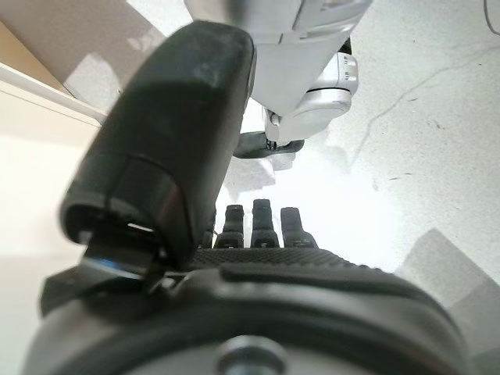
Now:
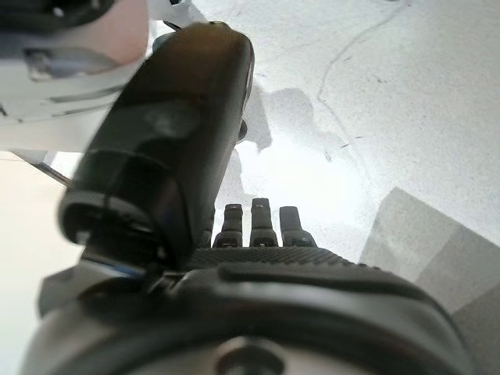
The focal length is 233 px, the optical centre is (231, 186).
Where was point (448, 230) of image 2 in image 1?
[475, 280]
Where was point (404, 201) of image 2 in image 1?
[439, 243]
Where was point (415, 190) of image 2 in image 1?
[452, 235]
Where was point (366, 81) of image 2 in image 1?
[426, 124]
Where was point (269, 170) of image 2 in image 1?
[315, 186]
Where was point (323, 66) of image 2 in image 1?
[388, 101]
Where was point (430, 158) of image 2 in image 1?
[472, 207]
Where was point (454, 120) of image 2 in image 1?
out of view
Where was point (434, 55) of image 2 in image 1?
[494, 113]
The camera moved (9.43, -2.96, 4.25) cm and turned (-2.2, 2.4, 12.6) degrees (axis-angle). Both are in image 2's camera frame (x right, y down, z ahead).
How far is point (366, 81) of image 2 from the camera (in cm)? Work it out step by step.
In image 1: (426, 124)
Lens distortion: small
With the camera's turn undone = (426, 124) rotated by (2.2, -2.4, -12.6) degrees = (394, 77)
Shift in x = 394 − 366 = 28 px
Pixels from centre = 394 − 231 = 163 px
Depth = (focal length × move right − pixels from centre × move ahead) ÷ shift = (233 × 9.43 − 163 × 4.25) ÷ 28 = (2197.19 − 692.75) ÷ 28 = 1504.44 ÷ 28 = 53.7 cm
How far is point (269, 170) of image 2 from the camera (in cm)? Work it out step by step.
In image 1: (315, 186)
Lens distortion: small
With the camera's turn undone = (315, 186) rotated by (2.2, -2.4, -12.6) degrees = (301, 160)
Shift in x = 301 − 269 = 32 px
Pixels from centre = 301 − 231 = 70 px
Depth = (focal length × move right − pixels from centre × move ahead) ÷ shift = (233 × 9.43 − 70 × 4.25) ÷ 32 = (2197.19 − 297.5) ÷ 32 = 1899.69 ÷ 32 = 59.4 cm
